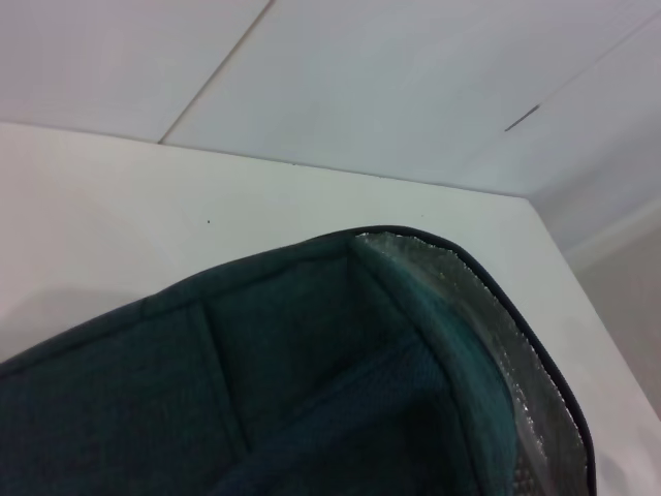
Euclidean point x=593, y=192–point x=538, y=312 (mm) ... 350
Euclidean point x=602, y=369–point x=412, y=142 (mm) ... 411
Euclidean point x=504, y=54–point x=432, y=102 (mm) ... 72
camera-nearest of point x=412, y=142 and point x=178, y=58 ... point x=178, y=58
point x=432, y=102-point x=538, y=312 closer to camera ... point x=432, y=102
